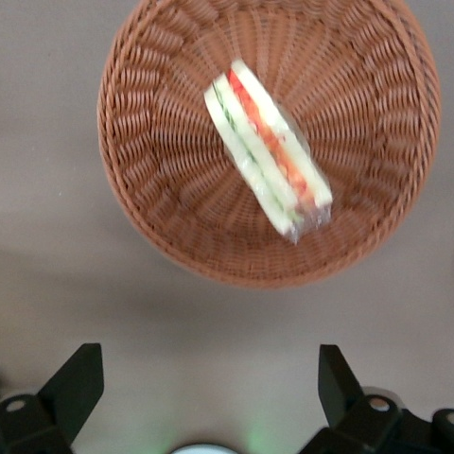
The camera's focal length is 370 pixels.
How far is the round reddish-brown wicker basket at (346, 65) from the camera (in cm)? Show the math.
Actual span ≈ 28.8 cm
Edges: (100, 143), (435, 143)
Span in the image = 435 − 100 = 335 px
Depth = focal length × actual span ÷ span in the image = 370 × 28.8 ÷ 335 = 31.8 cm
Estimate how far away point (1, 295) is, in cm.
46.5
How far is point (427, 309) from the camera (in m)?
0.450
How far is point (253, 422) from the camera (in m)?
0.549
